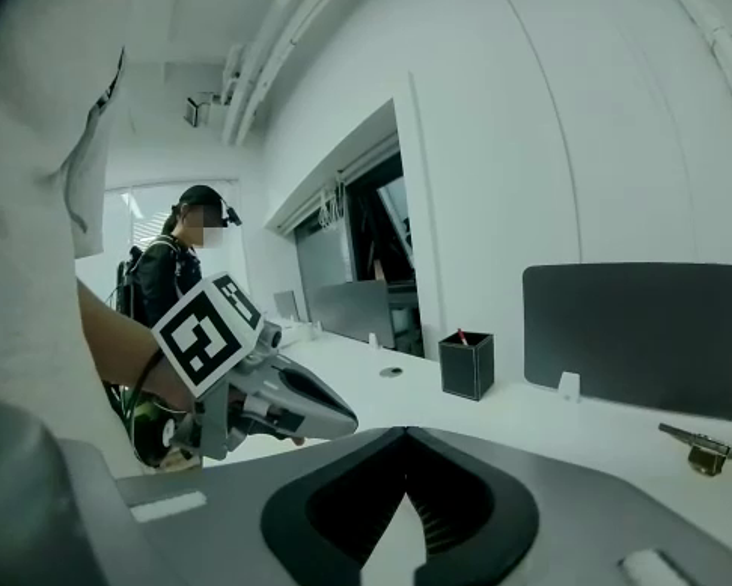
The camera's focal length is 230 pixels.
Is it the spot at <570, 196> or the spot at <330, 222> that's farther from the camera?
The spot at <330, 222> is deeper.
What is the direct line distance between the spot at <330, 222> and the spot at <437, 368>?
About 136.0 cm, straight-line.
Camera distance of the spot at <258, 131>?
The depth is 217.5 cm.
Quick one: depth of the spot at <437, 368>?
The depth is 55.3 cm.
